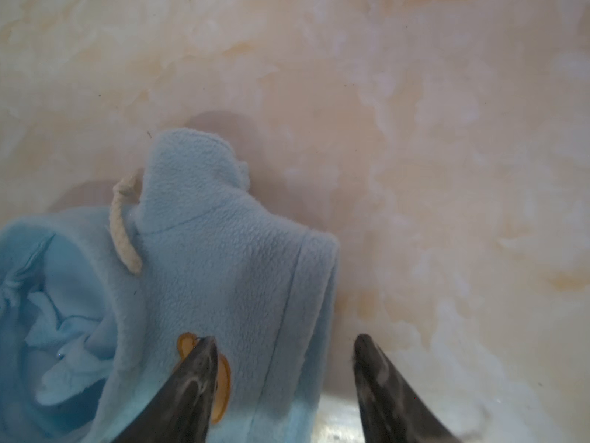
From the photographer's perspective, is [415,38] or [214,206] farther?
[415,38]

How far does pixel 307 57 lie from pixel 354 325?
0.13 meters

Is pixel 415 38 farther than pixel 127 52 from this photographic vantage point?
No

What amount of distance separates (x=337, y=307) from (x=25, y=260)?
0.17m

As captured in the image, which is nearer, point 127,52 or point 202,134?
point 202,134

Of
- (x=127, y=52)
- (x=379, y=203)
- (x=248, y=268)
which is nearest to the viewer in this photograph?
(x=248, y=268)

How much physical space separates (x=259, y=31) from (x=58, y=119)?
0.464 ft

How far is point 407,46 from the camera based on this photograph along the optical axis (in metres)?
0.12

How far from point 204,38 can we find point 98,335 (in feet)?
0.51

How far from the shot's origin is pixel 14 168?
0.504ft

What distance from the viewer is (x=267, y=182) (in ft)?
0.42

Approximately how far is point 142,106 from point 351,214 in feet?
0.45

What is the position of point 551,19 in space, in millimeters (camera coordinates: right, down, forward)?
(115, -85, 113)

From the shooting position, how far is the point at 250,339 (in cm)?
10.1

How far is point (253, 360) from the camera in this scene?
3.99 inches

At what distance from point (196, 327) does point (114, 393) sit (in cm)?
4.0

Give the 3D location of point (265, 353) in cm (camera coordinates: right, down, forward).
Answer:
(-1.2, 4.9, 10.0)

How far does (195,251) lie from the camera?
4.09 inches

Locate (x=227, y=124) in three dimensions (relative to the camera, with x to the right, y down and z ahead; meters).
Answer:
(-0.038, -0.050, 0.133)

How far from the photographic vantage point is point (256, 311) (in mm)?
99

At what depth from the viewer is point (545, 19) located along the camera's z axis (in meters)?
0.11

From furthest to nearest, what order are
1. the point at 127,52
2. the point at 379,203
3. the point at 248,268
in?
the point at 127,52
the point at 379,203
the point at 248,268

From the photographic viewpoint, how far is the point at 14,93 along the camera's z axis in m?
0.16
